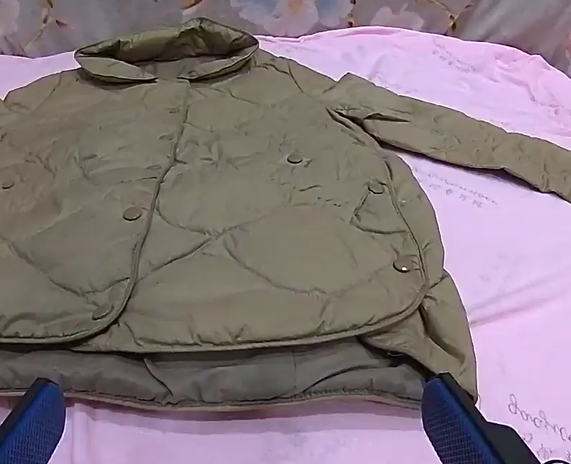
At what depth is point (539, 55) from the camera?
76.6cm

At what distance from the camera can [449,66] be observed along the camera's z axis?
73.4cm

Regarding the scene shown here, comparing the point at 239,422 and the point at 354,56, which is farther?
the point at 354,56

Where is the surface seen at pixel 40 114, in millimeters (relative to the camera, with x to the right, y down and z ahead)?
(-305, -155, 486)

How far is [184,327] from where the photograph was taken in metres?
0.22

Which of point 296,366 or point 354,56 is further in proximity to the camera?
point 354,56

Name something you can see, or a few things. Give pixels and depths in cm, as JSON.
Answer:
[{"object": "collar", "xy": [169, 54], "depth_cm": 60.5}]

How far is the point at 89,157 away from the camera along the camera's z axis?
0.38 meters

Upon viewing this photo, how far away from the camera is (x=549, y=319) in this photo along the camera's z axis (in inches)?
11.07

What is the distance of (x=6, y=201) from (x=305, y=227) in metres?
0.26

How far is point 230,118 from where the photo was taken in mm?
490

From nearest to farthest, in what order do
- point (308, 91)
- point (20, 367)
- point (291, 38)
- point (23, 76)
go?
point (20, 367) → point (308, 91) → point (23, 76) → point (291, 38)

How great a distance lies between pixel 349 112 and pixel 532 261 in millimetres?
264

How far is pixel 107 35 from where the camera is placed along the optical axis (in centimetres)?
72.3

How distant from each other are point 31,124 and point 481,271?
502mm

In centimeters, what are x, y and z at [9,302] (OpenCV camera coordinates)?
(-15.9, 4.0, 21.9)

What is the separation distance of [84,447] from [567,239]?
42.5 centimetres

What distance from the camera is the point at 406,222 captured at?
1.055ft
